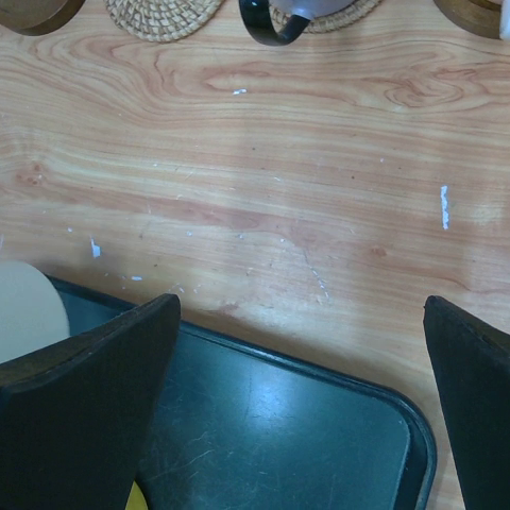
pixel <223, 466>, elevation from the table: 0 millimetres.
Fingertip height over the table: 116 millimetres.
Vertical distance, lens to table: 259 millimetres.
